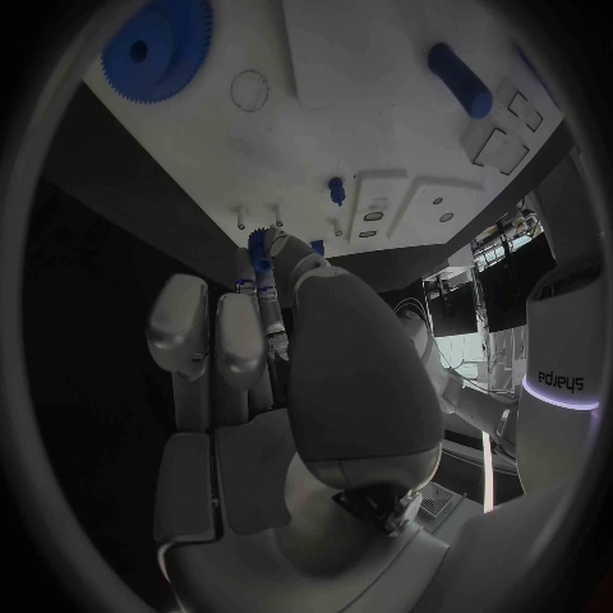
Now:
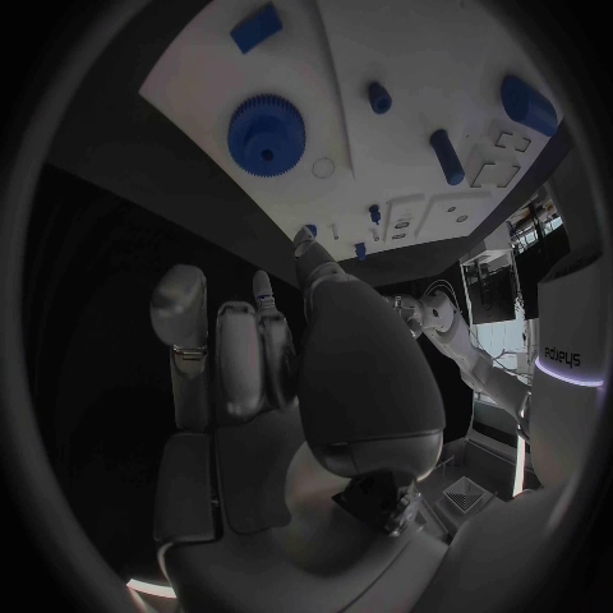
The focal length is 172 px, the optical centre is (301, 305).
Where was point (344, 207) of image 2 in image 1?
[289, 174]
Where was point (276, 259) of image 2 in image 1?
[207, 256]
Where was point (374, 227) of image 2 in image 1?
[336, 217]
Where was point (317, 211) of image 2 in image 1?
[248, 178]
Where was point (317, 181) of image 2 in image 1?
[241, 119]
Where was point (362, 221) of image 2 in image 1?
[318, 203]
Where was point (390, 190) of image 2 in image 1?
[359, 153]
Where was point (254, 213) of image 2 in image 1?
[159, 180]
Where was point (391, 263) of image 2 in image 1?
[355, 272]
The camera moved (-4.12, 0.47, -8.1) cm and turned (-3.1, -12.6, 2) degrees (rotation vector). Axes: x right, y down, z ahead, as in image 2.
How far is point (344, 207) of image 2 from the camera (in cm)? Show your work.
In image 1: (289, 174)
Lens distortion: too large to triangulate
Depth by eye ≈ 21.1 cm
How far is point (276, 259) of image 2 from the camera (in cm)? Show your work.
In image 1: (207, 256)
Lens distortion: too large to triangulate
Depth by eye ≈ 34.5 cm
